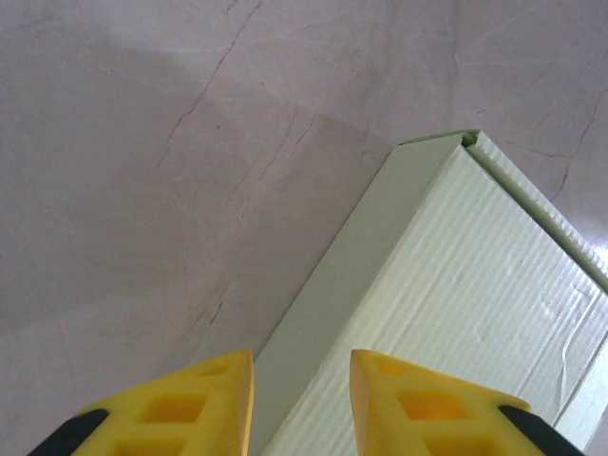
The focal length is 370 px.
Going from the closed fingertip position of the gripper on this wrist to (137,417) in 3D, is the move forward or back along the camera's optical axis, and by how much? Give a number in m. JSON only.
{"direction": "back", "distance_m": 0.031}

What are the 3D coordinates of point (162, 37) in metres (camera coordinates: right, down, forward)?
(-0.042, -0.059, 0.115)

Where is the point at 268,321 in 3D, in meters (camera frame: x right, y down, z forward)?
(-0.011, 0.034, 0.138)

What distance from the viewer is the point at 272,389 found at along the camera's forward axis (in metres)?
0.114

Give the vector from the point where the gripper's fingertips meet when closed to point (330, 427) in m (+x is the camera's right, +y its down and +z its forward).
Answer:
(0.008, 0.021, 0.012)

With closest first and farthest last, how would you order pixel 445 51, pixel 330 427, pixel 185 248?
pixel 330 427 → pixel 185 248 → pixel 445 51

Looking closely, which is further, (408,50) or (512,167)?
(408,50)

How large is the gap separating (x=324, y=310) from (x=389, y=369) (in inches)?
1.57

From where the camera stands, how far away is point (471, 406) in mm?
63

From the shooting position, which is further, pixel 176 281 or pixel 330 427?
pixel 176 281

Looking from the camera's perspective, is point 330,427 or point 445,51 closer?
point 330,427

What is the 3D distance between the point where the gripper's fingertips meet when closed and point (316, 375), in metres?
0.010

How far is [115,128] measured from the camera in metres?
0.114

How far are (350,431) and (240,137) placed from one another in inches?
3.86

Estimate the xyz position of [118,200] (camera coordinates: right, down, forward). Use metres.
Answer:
(-0.057, -0.009, 0.116)

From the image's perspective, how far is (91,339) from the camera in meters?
0.119

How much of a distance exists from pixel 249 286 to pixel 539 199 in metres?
0.101

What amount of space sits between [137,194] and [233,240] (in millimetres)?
34

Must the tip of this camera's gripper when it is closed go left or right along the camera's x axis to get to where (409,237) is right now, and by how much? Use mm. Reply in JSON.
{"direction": "right", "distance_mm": 31}

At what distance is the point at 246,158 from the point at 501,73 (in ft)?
0.387

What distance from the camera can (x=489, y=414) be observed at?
2.38 inches

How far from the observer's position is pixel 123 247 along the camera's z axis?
0.119m

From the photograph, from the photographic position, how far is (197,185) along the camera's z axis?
124 mm

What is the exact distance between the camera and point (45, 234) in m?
0.111

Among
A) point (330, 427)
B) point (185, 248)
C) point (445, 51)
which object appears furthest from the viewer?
point (445, 51)

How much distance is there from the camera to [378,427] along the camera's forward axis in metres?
0.064

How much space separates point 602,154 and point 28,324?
257mm
